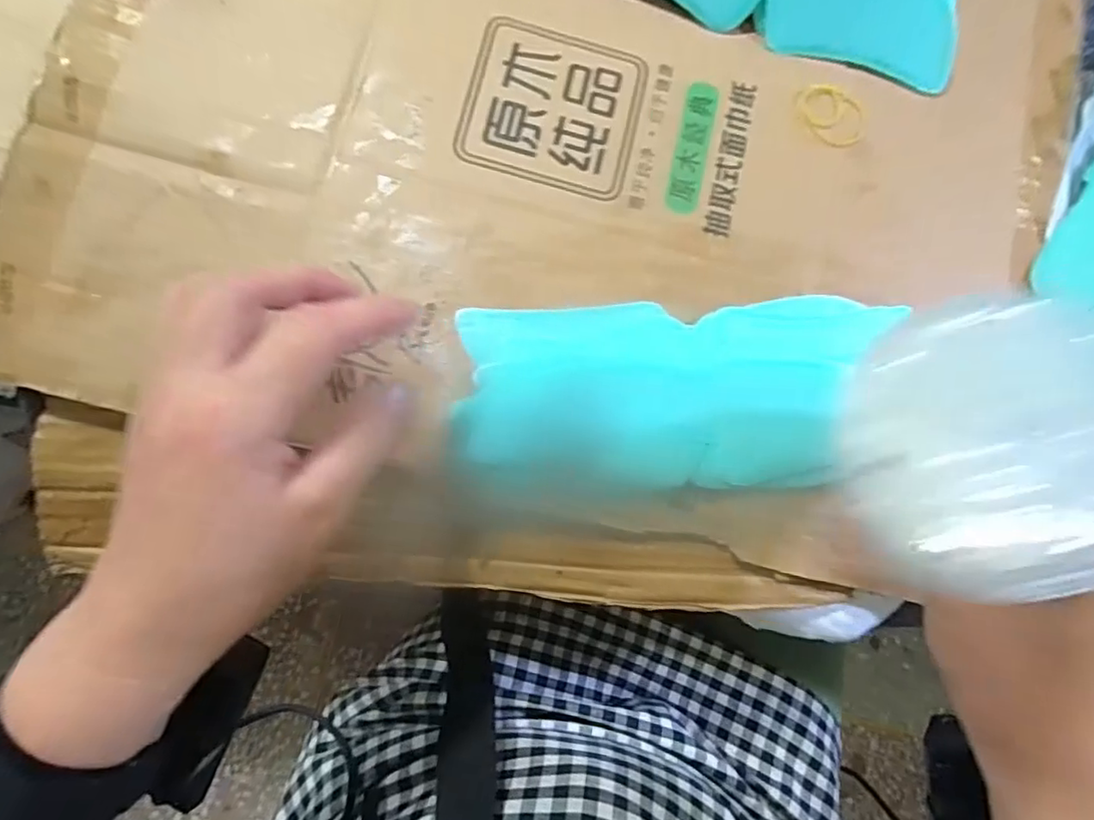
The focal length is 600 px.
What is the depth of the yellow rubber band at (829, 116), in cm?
33.3
